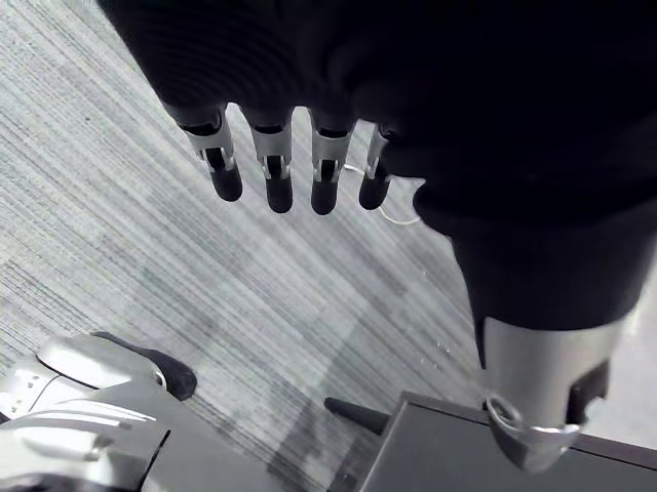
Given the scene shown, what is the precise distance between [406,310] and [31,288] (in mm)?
703

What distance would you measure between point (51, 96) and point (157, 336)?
42.9 centimetres

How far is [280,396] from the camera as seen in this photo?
59.9 centimetres

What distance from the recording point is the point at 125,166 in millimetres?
534

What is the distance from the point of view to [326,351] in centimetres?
65.7

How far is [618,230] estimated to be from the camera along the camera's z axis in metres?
0.04

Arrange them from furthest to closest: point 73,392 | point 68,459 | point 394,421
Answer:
1. point 394,421
2. point 73,392
3. point 68,459

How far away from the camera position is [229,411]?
0.55 m

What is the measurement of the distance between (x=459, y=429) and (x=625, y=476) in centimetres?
15.3

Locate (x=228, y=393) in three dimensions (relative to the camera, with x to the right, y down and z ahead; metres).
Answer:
(-0.196, 0.249, 0.557)

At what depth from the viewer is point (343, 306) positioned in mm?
691

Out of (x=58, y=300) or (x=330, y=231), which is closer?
(x=58, y=300)

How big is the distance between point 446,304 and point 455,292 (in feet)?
0.17

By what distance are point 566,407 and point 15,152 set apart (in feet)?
2.31

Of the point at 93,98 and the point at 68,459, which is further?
the point at 93,98

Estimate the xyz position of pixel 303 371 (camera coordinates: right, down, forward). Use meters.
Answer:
(-0.069, 0.236, 0.626)

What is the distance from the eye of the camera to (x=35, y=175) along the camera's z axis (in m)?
0.47

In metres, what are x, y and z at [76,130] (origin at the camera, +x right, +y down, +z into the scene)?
(-0.431, -0.206, 0.508)

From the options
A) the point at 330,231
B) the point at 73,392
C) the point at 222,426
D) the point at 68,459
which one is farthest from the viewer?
the point at 330,231

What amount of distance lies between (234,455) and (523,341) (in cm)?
17.3

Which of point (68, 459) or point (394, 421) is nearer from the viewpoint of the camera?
point (68, 459)

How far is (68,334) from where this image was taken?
0.47 meters

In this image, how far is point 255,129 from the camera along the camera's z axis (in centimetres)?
12.1
